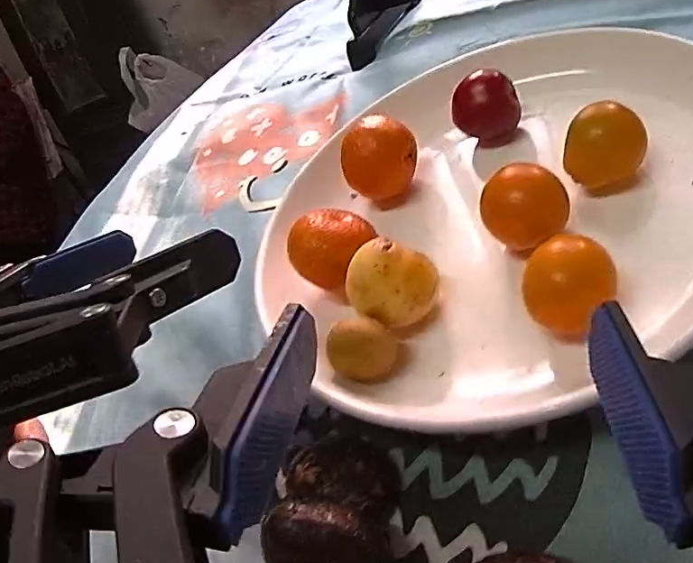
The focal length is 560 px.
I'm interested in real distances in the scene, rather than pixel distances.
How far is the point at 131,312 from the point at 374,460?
0.105 metres

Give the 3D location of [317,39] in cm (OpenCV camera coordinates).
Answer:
(-4.1, -27.8, 60.5)

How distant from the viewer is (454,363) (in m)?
0.218

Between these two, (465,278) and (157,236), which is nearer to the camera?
(465,278)

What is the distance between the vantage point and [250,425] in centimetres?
8.7

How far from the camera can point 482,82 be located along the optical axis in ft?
0.930

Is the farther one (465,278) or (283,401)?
(465,278)

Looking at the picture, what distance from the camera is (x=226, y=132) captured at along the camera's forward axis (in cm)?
48.3

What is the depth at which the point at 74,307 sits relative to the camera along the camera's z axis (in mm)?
135

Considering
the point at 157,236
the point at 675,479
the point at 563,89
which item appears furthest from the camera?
the point at 157,236

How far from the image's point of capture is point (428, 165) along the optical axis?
1.042ft

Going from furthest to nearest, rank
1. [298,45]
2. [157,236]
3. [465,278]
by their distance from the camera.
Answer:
[298,45] > [157,236] > [465,278]

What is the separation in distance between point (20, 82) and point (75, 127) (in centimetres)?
30.5

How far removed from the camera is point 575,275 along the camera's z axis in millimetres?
178

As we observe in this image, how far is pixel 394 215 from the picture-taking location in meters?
0.303

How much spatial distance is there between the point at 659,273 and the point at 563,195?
0.052 meters

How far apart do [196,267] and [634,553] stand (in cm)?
16.3

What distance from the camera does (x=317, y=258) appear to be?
0.254 meters

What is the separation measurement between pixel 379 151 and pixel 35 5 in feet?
5.705

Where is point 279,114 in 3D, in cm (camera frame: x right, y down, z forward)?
(-6.2, -14.4, 47.0)

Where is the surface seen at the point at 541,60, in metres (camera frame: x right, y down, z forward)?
(0.117, -0.133, 0.302)

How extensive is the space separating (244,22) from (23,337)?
146.7 centimetres

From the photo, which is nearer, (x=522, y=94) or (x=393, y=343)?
(x=393, y=343)
